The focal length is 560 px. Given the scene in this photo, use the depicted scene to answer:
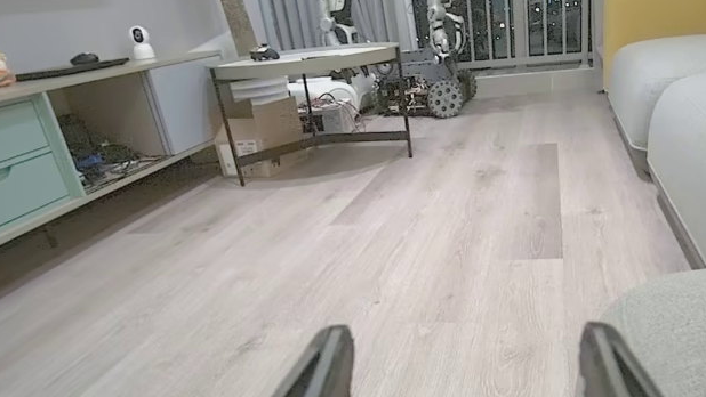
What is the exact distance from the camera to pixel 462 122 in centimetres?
301.2

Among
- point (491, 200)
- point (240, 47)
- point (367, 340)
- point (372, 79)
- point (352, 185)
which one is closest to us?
point (367, 340)

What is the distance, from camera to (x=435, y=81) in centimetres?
325.4

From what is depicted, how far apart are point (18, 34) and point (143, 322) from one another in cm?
131.6

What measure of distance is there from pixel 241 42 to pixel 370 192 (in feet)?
4.408

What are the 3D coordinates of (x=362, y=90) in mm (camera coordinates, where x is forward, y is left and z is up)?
(3576, -74, 646)

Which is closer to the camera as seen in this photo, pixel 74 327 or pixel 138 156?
pixel 74 327

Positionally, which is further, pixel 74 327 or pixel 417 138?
pixel 417 138

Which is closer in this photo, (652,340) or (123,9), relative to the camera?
(652,340)

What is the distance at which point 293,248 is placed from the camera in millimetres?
1684

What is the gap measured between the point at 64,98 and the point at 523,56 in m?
2.671

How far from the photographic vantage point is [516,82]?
3607mm

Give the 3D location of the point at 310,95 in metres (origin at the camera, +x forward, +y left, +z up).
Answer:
(3.091, 0.203, 0.524)

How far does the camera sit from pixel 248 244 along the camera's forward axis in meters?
1.784

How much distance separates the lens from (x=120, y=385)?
3.801ft

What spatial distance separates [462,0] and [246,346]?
10.100 feet

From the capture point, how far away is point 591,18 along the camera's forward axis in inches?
138.25

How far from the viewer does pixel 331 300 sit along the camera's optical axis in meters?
1.334

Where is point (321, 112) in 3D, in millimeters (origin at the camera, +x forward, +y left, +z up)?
(3016, 143, 429)

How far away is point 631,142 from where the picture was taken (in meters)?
1.769

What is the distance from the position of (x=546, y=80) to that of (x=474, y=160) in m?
1.573

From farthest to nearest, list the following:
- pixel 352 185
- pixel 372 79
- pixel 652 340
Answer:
1. pixel 372 79
2. pixel 352 185
3. pixel 652 340

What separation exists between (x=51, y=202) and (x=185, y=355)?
0.872 m
